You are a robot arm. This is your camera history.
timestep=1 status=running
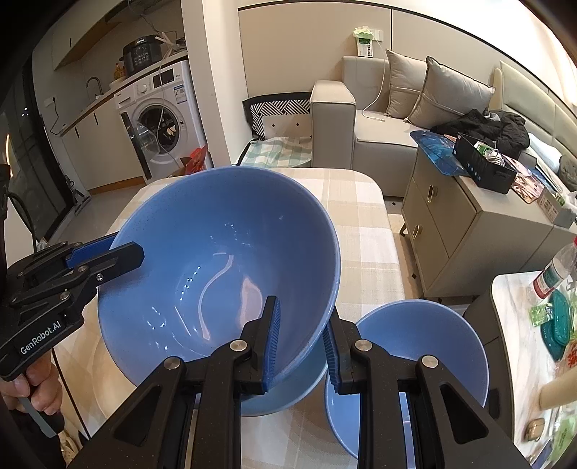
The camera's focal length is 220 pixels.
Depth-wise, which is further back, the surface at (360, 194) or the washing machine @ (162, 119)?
washing machine @ (162, 119)
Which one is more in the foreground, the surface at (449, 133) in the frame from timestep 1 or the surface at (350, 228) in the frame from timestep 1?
surface at (350, 228) in the frame from timestep 1
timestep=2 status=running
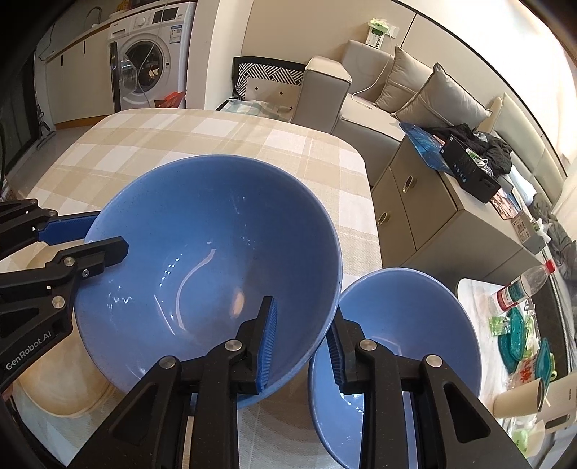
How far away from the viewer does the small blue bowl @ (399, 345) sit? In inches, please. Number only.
7.6
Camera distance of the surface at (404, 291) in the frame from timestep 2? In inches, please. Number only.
6.9
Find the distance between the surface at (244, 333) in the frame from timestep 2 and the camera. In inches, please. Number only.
3.4
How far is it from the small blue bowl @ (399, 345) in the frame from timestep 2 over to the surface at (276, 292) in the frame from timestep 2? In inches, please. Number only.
5.4
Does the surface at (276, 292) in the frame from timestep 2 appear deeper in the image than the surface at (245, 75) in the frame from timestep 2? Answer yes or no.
No
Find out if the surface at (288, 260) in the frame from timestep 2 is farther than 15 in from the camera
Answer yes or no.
No
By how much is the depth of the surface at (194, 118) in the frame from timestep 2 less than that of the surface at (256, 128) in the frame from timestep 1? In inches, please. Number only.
45.8
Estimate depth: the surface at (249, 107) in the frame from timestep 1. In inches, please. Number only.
53.8
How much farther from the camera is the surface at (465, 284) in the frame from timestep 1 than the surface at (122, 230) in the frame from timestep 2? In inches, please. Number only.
16.6
